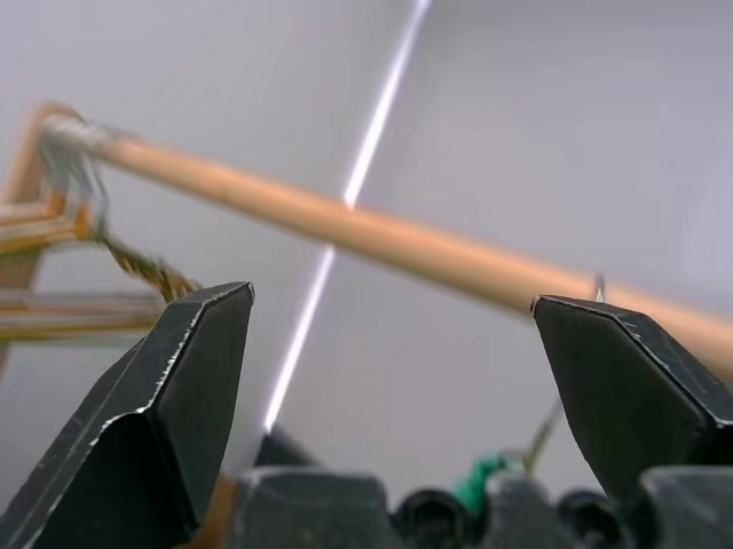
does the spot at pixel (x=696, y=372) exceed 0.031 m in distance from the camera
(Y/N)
Y.
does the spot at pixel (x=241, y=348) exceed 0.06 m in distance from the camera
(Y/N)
Y.
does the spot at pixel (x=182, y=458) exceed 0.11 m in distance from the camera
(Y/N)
N.
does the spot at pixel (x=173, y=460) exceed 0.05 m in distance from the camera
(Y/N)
Y.
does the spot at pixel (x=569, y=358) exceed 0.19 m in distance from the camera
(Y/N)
N.
